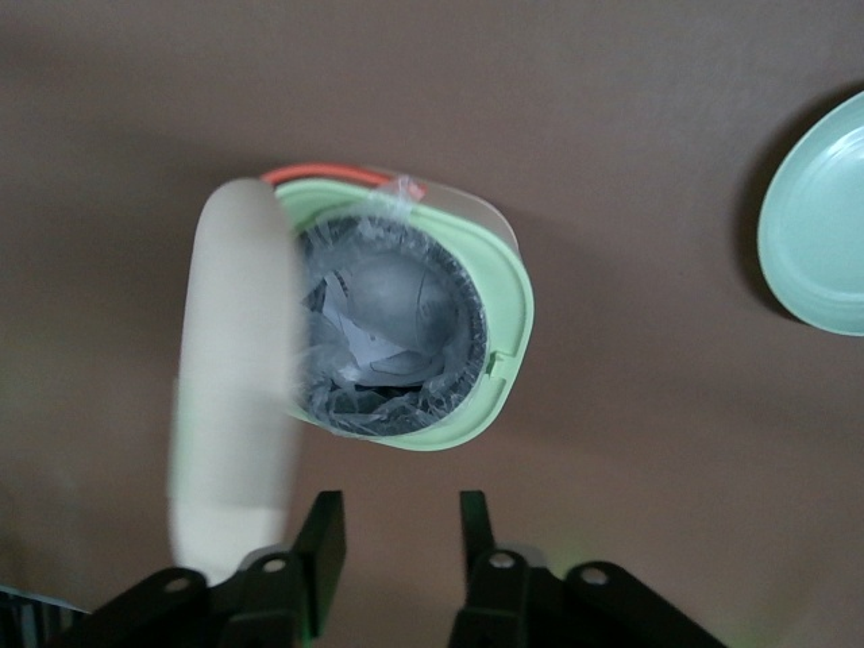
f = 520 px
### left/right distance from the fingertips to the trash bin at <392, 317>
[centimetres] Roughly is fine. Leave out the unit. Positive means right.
-2

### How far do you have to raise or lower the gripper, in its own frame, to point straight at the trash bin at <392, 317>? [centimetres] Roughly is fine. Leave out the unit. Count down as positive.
-4

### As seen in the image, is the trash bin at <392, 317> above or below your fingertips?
above

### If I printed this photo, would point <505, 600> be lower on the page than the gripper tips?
yes

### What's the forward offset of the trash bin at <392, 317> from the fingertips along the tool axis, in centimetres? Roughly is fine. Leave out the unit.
16

